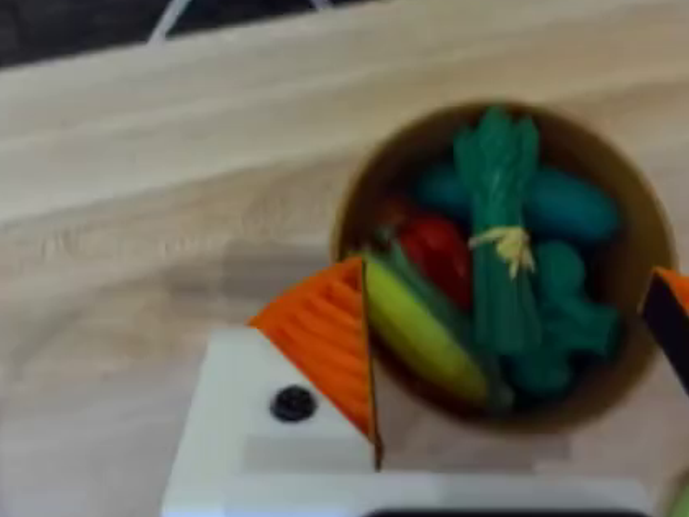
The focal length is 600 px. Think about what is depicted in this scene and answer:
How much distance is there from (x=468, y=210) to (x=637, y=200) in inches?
2.75

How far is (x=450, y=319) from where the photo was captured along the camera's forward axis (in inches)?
9.15

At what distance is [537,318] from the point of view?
24.0 centimetres

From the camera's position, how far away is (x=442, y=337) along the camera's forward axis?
0.23 meters

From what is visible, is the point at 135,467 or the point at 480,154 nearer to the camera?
the point at 480,154

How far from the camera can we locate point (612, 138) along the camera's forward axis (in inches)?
13.67

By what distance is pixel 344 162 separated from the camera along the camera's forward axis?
336 millimetres

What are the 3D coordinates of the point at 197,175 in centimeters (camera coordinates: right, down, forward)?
(-8.0, -4.5, 32.9)

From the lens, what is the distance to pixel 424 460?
30.8cm

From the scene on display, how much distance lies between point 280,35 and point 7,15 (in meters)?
1.04

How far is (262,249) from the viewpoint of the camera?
1.062 feet

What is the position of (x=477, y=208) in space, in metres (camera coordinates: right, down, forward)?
(0.057, -0.021, 0.251)

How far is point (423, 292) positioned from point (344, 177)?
0.12m

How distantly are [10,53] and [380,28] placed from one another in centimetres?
103.1

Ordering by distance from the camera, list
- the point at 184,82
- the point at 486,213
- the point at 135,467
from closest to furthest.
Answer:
the point at 486,213 < the point at 135,467 < the point at 184,82

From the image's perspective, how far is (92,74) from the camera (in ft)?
1.11

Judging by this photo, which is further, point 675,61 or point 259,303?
point 675,61
